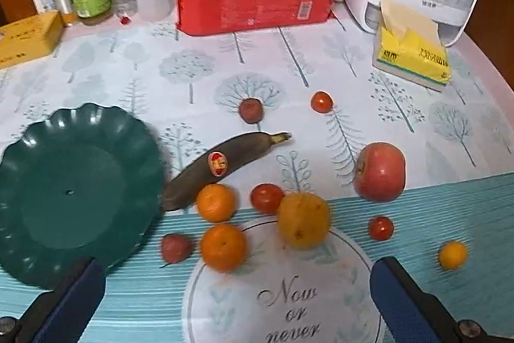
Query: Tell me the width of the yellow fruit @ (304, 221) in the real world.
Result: 2.1 in.
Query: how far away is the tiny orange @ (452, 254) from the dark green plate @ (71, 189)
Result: 17.5 in.
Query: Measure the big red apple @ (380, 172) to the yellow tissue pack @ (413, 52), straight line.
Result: 10.5 in.
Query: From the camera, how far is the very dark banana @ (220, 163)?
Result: 13.2 in.
